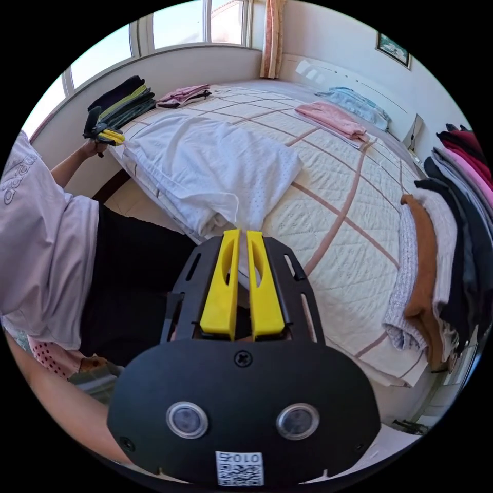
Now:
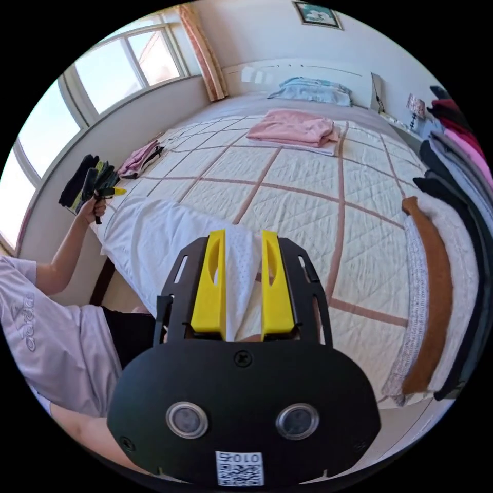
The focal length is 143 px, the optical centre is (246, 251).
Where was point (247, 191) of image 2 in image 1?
[289, 138]
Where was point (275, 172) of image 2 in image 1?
[313, 138]
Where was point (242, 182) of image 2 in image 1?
[286, 132]
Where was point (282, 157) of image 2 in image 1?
[319, 133]
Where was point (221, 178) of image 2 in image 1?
[268, 125]
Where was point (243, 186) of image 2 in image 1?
[287, 135]
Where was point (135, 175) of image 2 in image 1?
[177, 105]
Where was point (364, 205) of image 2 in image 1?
[373, 183]
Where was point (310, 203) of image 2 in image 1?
[336, 163]
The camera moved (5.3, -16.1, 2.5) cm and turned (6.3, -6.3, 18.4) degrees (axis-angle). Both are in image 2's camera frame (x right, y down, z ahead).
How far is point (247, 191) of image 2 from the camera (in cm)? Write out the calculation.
In image 1: (289, 138)
Lens distortion: too large to triangulate
Estimated depth: about 30.4 cm
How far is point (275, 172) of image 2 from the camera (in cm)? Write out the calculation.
In image 1: (313, 138)
Lens distortion: too large to triangulate
Estimated depth: about 31.9 cm
